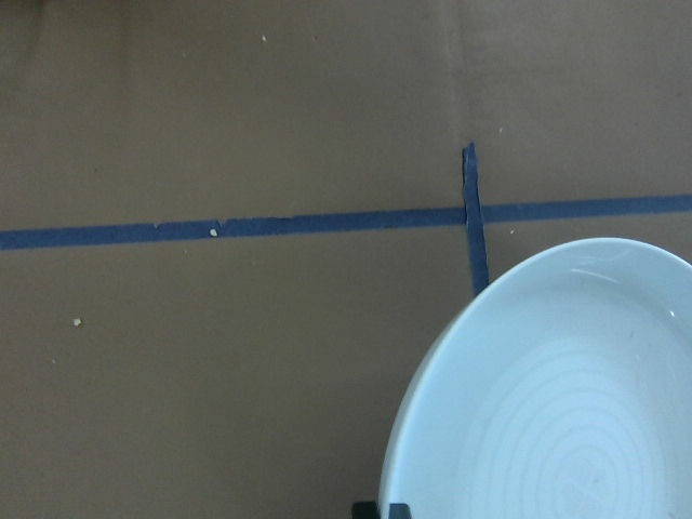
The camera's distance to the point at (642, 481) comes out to 200 millimeters.
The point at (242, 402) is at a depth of 265 millimeters.
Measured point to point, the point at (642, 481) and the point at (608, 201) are 164 millimeters apart.
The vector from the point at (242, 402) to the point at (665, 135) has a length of 298 millimeters.
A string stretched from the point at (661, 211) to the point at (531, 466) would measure 201 millimeters.
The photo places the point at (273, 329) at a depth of 271 millimeters.
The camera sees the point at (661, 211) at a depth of 303 millimeters.
